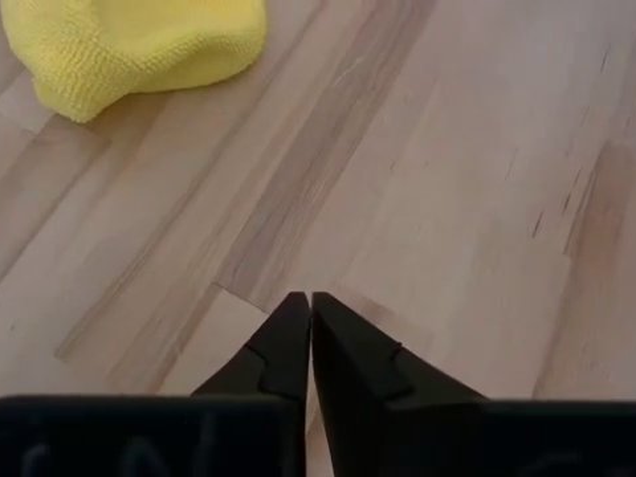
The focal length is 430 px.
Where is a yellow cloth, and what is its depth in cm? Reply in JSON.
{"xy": [102, 48], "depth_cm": 14.0}
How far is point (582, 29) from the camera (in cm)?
23.4
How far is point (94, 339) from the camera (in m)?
0.157
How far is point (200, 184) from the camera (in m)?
0.179
